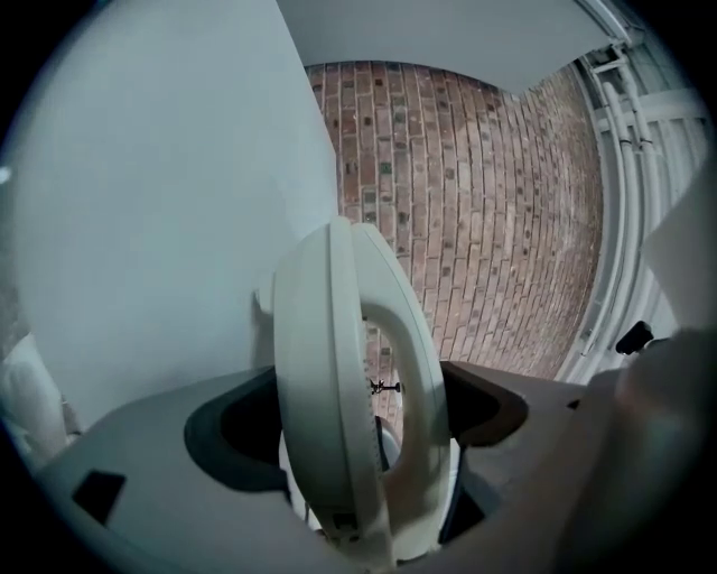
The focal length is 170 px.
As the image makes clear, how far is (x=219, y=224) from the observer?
8.5 cm

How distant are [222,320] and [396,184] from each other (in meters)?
0.593

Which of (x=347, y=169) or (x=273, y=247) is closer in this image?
(x=273, y=247)

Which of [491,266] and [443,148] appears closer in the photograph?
[443,148]

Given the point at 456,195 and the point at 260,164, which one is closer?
the point at 260,164

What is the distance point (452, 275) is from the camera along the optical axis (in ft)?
2.000

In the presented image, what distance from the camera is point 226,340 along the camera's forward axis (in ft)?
0.298

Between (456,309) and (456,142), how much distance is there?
2.147 feet

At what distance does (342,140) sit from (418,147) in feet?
0.852

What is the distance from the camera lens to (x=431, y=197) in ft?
1.723

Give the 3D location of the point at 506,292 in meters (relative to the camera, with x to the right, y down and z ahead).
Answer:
(0.666, 0.037, 0.629)

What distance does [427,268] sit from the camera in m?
0.603

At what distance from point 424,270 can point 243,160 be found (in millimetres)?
605

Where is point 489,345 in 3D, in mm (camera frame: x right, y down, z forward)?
(661, 320, 721)

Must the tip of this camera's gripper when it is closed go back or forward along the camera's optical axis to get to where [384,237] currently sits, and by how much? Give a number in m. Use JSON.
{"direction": "forward", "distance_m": 0.461}

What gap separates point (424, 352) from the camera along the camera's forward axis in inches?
2.66

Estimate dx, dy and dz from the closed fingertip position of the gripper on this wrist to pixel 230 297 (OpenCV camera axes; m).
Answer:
(-0.096, -0.044, -0.013)

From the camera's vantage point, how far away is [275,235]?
0.518ft

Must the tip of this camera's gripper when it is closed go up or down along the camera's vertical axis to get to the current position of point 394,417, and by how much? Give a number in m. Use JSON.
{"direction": "down", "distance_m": 0.790}

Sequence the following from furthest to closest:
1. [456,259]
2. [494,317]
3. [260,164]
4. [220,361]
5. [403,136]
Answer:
1. [494,317]
2. [456,259]
3. [403,136]
4. [260,164]
5. [220,361]

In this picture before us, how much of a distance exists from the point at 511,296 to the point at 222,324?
96.3 centimetres

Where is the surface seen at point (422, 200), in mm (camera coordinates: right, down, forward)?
(214, -289, 528)

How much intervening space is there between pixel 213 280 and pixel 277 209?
0.355 feet

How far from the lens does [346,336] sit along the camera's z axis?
6.6 centimetres

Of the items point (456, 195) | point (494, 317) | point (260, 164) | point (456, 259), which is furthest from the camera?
point (494, 317)

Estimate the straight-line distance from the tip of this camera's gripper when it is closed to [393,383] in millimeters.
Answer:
825

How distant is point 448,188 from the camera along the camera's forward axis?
0.513 meters
